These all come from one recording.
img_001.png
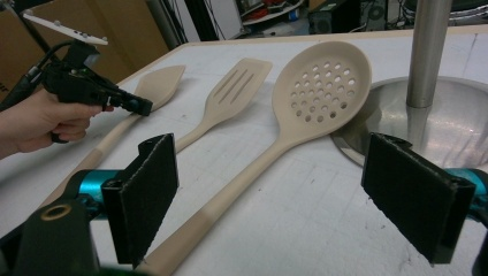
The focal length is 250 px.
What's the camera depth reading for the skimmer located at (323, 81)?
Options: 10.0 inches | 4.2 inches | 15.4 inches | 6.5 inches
10.0 inches
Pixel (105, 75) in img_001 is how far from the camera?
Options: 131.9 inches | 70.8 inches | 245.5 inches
70.8 inches
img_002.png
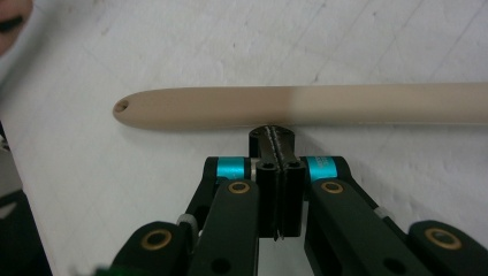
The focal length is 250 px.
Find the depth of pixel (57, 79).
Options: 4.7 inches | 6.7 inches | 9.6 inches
9.6 inches
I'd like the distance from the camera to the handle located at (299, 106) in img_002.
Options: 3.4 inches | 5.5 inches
3.4 inches
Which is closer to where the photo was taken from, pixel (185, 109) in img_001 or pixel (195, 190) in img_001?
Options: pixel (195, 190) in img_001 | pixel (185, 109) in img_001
pixel (195, 190) in img_001
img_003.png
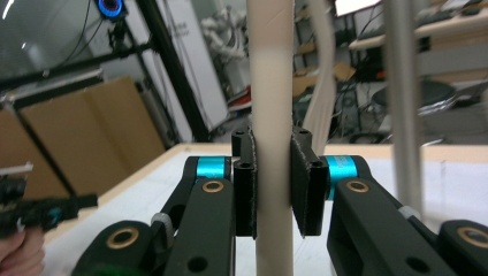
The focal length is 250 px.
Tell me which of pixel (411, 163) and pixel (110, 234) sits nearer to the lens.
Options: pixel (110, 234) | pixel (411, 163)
pixel (110, 234)
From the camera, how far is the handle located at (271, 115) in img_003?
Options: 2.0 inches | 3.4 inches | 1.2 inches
3.4 inches
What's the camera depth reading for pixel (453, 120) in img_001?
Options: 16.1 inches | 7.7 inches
7.7 inches
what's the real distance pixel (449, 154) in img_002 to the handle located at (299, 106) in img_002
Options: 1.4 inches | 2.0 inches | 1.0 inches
2.0 inches
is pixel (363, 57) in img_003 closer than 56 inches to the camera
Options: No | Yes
No
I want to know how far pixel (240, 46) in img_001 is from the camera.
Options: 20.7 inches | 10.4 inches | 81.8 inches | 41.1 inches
20.7 inches
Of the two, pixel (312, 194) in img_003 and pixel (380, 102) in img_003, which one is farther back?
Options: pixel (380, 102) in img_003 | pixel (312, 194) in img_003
pixel (380, 102) in img_003
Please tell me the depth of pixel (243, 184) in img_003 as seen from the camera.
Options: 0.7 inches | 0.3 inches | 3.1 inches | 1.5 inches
3.1 inches
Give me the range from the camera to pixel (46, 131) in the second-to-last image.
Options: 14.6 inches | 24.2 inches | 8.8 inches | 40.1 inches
8.8 inches
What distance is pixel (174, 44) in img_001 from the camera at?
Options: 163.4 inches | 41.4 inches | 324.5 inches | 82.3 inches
82.3 inches
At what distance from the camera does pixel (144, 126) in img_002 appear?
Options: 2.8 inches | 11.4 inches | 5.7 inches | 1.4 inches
5.7 inches
